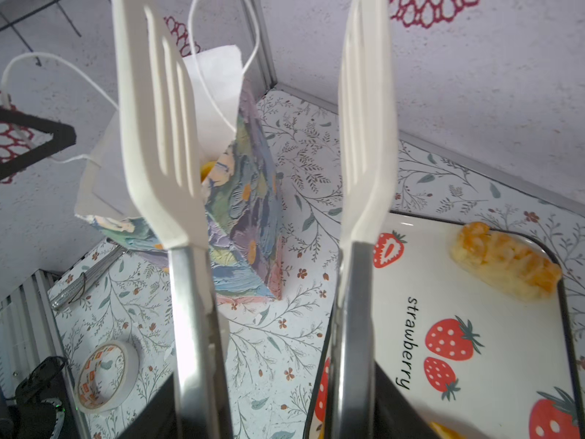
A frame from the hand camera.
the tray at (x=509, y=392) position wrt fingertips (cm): 27 right, then 21 down, then 10 forward
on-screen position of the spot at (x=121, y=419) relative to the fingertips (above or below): below
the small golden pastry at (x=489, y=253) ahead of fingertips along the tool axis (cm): 20
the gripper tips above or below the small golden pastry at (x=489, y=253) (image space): below
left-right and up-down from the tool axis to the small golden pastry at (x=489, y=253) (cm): 28 right, then 10 down
